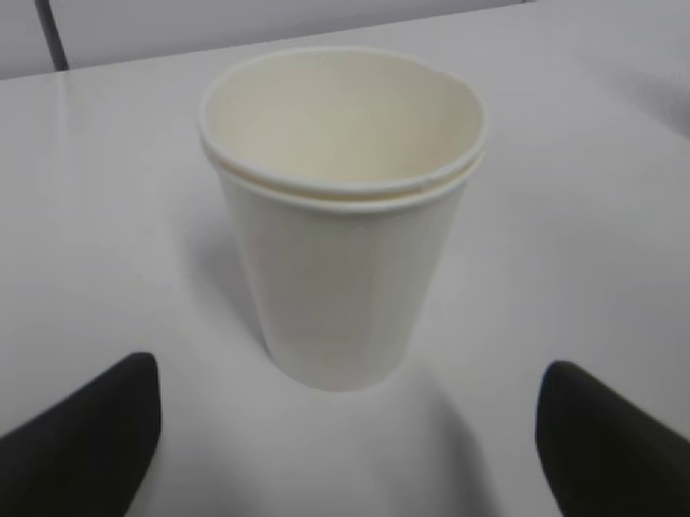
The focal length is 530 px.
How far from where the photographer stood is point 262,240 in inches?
4.83

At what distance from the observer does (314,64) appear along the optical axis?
0.158 metres

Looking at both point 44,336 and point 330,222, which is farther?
point 44,336

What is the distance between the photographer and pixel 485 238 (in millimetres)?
220

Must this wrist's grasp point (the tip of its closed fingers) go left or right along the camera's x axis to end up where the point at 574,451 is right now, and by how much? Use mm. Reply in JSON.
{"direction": "right", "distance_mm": 42}

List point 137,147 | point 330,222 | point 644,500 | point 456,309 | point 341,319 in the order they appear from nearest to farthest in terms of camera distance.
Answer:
point 644,500 < point 330,222 < point 341,319 < point 456,309 < point 137,147

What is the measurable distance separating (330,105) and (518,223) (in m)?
0.108

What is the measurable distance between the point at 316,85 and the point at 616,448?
4.74 inches

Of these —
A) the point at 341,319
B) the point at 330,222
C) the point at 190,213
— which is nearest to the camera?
the point at 330,222

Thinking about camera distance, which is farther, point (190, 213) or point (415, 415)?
point (190, 213)

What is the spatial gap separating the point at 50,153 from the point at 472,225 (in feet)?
0.669

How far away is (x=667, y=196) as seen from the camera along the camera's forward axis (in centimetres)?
24.8

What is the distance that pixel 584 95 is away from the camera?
32.9cm

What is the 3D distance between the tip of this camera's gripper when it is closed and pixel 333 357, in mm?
28

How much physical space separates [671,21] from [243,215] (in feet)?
1.551

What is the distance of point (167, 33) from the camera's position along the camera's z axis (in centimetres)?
36.2

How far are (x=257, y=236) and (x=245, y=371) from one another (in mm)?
61

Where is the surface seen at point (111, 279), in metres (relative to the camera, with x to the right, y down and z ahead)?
(-0.085, 0.014, 0.195)

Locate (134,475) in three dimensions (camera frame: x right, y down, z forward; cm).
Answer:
(-4.2, 4.7, 10.7)

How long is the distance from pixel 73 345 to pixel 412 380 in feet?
0.357

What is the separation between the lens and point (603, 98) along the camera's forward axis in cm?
32.7

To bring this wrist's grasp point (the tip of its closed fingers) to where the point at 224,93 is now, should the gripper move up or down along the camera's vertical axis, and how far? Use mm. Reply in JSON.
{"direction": "up", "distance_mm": 69}

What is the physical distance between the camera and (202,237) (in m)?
0.215

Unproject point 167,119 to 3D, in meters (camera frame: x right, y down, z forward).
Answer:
(-0.097, -0.067, 0.290)

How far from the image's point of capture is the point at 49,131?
275 mm

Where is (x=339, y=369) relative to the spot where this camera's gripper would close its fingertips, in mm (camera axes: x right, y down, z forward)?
(-4, 6, 33)
